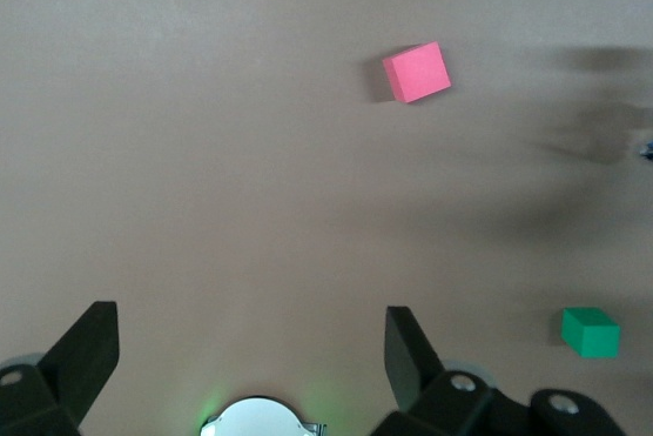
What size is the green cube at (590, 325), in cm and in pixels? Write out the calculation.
Real span ≈ 6.8 cm
Opposite edges: (590, 308), (590, 356)
Span in pixels = 356 - 308 = 48 px
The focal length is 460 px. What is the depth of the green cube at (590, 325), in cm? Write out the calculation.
Distance from the camera = focal length · real span / span in pixels = 460 · 6.8 / 48 = 65.2 cm
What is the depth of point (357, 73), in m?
0.626
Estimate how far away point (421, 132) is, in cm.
63.8
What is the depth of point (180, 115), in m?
0.647
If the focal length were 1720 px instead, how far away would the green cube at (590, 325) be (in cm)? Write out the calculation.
Distance from the camera = focal length · real span / span in pixels = 1720 · 6.8 / 48 = 243.7 cm
